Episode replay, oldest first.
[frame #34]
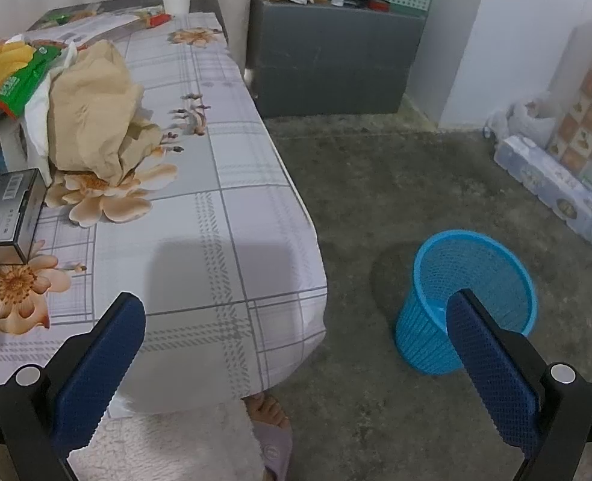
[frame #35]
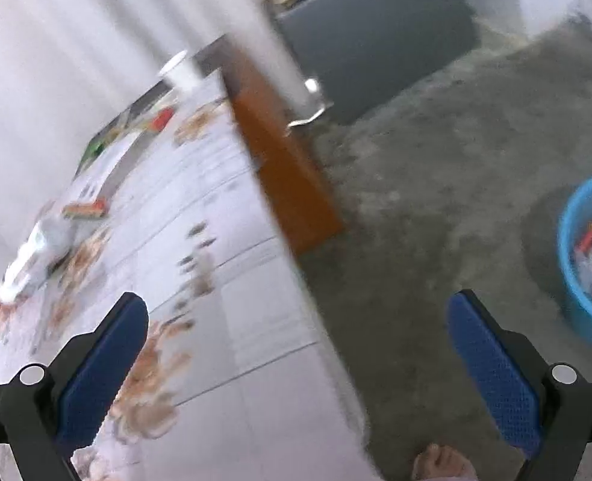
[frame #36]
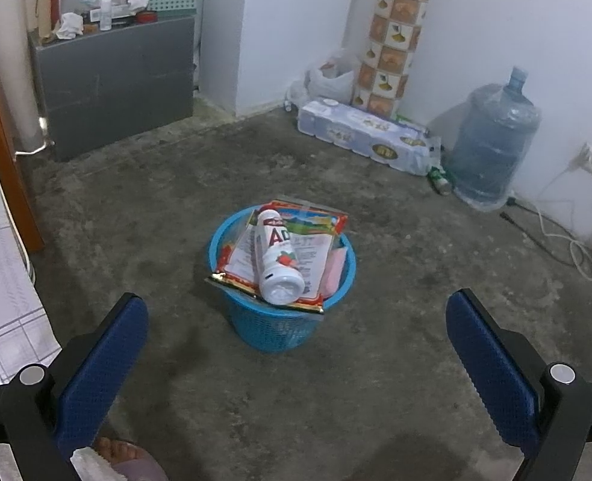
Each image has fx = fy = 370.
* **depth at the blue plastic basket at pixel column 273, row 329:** 0.636 meters.
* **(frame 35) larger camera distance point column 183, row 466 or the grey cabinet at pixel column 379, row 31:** The grey cabinet at pixel column 379, row 31.
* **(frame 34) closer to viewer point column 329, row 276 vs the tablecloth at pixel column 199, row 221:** The tablecloth at pixel column 199, row 221.
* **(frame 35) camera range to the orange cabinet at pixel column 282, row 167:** 0.703 meters.
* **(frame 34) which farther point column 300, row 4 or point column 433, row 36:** Point column 433, row 36.
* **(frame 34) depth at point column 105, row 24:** 0.471 meters.
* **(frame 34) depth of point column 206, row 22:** 0.570 meters.
